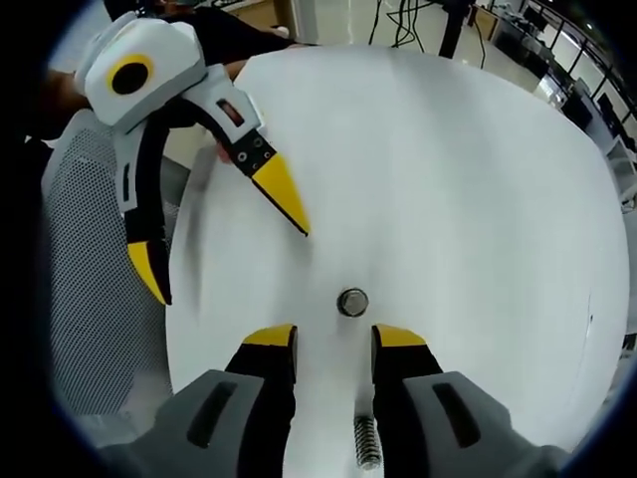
Along the viewing direction, how far away is the spot at pixel [179, 333]?
Answer: 148 millimetres.
Give the 3D distance separating the spot at pixel [179, 333] and the spot at pixel [427, 149].
Answer: 301 millimetres.
The spot at pixel [388, 112] vs the spot at pixel [239, 161], which is nearer the lens?
Answer: The spot at pixel [239, 161].
How far is the spot at pixel [219, 193] from where the picture was taken?
Answer: 185 millimetres.
Tell me how far into the scene the spot at pixel [507, 210] sits, measured from the camera.
Answer: 158 millimetres.
